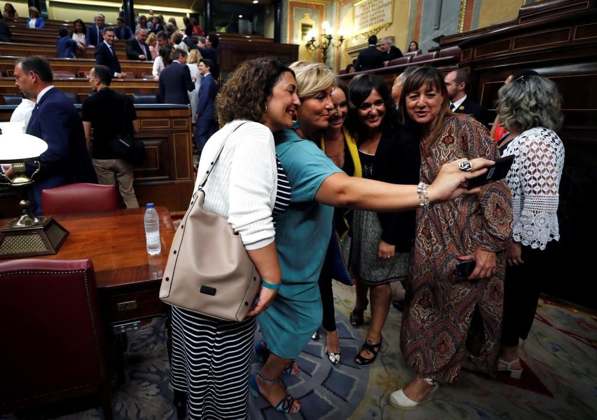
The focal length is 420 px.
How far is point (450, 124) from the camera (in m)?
1.616
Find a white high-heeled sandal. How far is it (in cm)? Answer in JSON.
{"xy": [408, 402], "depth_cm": 176.6}
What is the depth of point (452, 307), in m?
1.688
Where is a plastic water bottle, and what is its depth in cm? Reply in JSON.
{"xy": [152, 230], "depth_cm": 163.7}
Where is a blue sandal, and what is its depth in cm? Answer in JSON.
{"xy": [283, 402], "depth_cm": 175.5}
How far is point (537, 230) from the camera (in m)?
1.708
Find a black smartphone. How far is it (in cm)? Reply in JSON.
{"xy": [493, 172], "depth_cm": 118.8}
